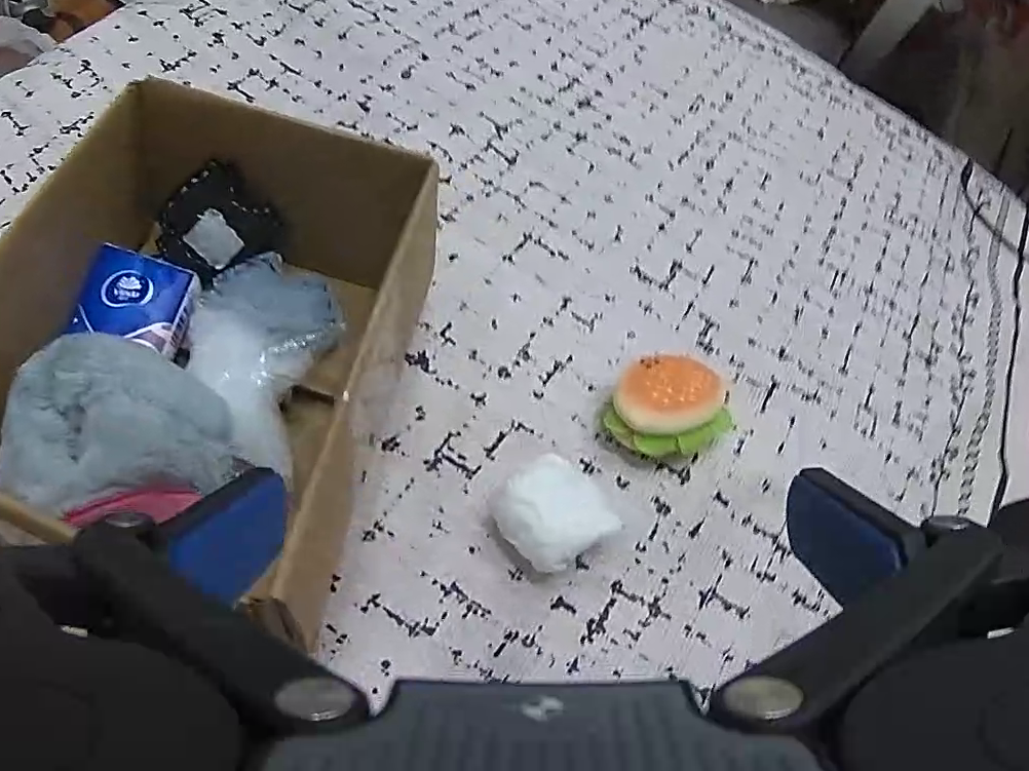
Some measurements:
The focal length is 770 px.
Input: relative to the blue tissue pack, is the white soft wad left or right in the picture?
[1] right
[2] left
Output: 1
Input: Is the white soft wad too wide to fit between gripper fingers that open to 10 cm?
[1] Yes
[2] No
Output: 2
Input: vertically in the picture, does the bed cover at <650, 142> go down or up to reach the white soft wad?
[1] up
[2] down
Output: 2
